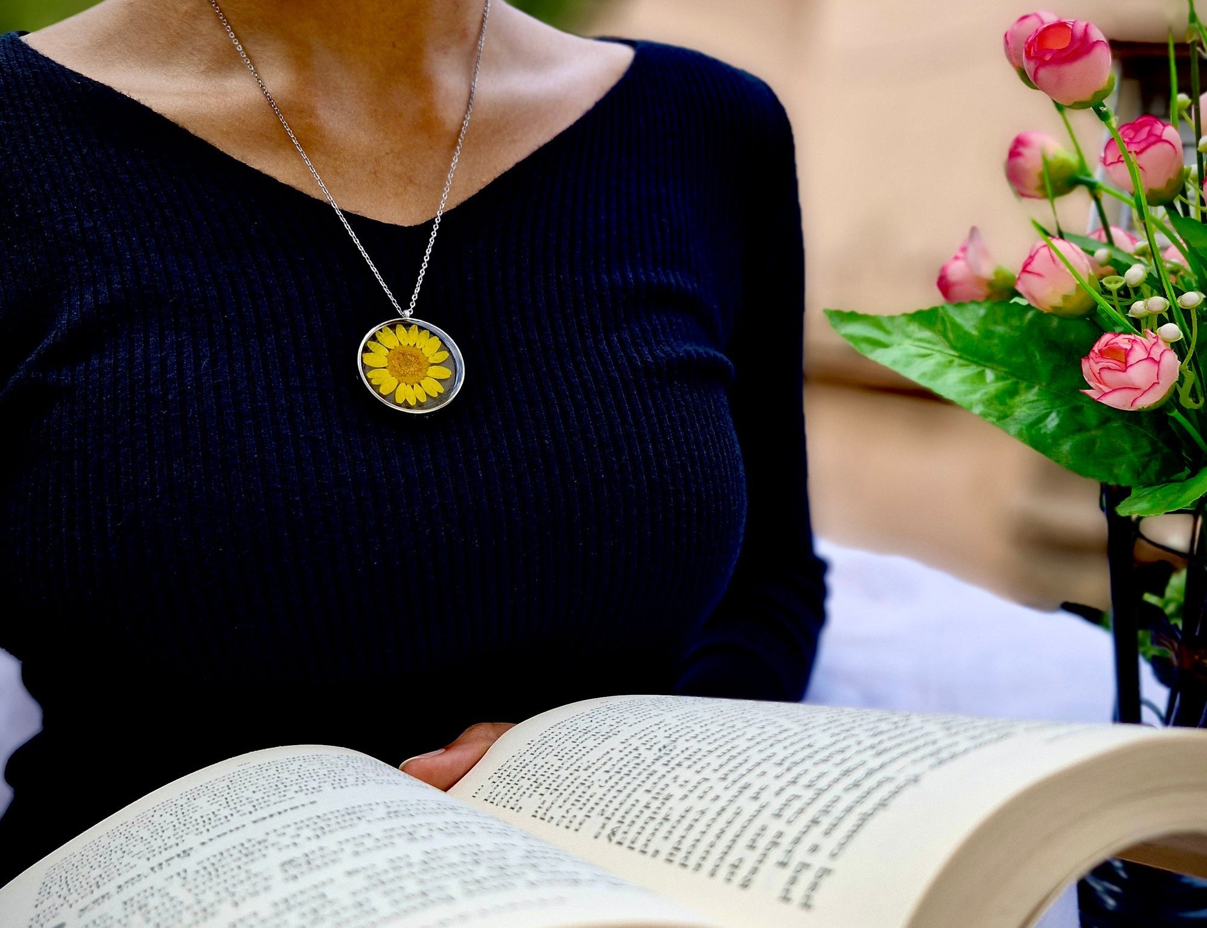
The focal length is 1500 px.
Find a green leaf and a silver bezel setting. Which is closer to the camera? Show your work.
Green leaf: pixel (1021, 382), depth ≈ 42.4 cm
Silver bezel setting: pixel (445, 384), depth ≈ 48.4 cm
Depths: 42.4 < 48.4
Closer to the camera: green leaf
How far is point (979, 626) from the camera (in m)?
0.635
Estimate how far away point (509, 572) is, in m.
0.482
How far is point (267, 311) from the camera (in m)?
0.475
